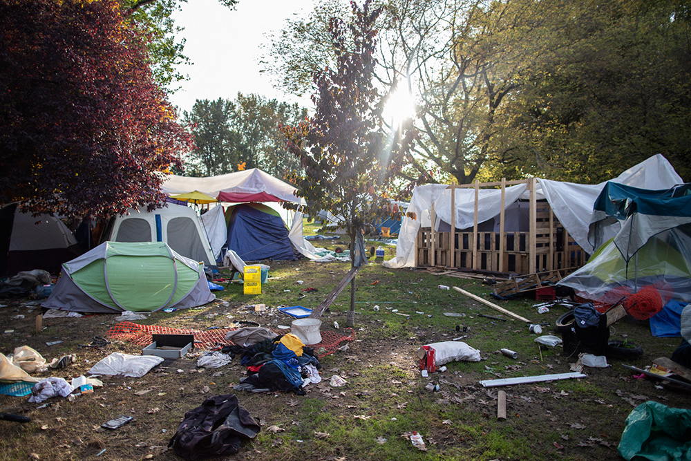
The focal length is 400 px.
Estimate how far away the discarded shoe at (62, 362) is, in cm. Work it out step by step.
Edges: (49, 366), (76, 356)
Physical size across the view ≈ 37.1 cm
Size in pixels = √((76 - 49)² + (366 - 356)²) = 29 px
Depth = focal length · physical size / size in pixels = 400 · 37.1 / 29 = 511.7 cm
